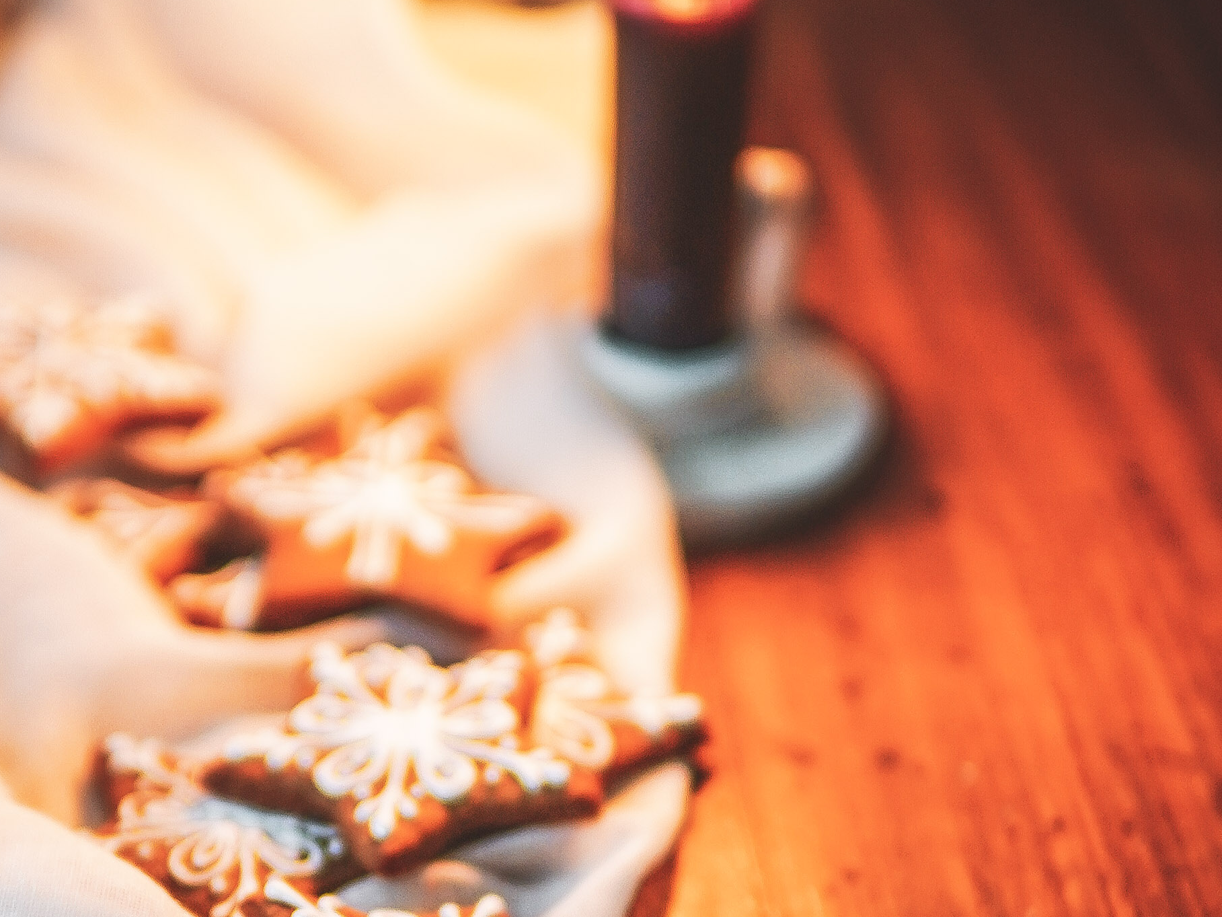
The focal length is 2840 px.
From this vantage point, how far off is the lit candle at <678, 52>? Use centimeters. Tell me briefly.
41.9 centimeters from the camera.
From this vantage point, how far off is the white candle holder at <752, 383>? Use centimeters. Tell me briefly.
45.3 centimeters from the camera.
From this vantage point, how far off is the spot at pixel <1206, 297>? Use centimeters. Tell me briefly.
48.5 centimeters from the camera.
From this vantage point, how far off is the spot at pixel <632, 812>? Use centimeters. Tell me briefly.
39.3 centimeters from the camera.
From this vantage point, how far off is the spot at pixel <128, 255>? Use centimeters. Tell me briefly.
48.2 centimeters from the camera.
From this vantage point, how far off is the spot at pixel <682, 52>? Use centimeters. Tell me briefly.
41.9 centimeters from the camera.
